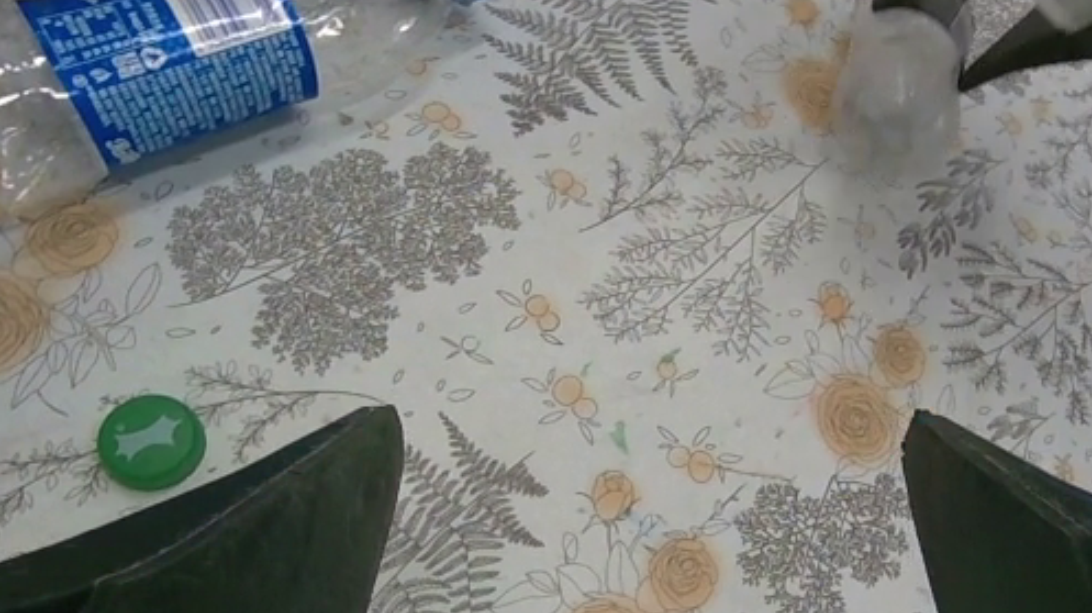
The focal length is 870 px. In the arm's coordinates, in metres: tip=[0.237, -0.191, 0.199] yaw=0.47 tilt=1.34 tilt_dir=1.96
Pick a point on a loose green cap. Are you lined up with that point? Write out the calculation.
Loose green cap: at (152, 440)
Spot straight below the gripper: (492, 587)
Error right in the picture: about -0.113 m
Error up in the picture: about 0.035 m
Picture right, in the arm's axes = (cos(yaw), sin(yaw)) = (cos(0.47), sin(0.47)) = (0.892, 0.453)
Picture up, in the arm's axes = (-sin(yaw), cos(yaw)) = (-0.453, 0.892)
Move = error right * picture right + error up * picture up = -0.113 * (0.892, 0.453) + 0.035 * (-0.453, 0.892) = (-0.117, -0.020) m
New position = tip + move = (0.237, -0.191) + (-0.117, -0.020) = (0.120, -0.211) m
Distance to move = sqrt((-0.117)^2 + (-0.020)^2) = 0.119 m
Lined up (within 0.02 m)? 0.119 >= 0.02, so no
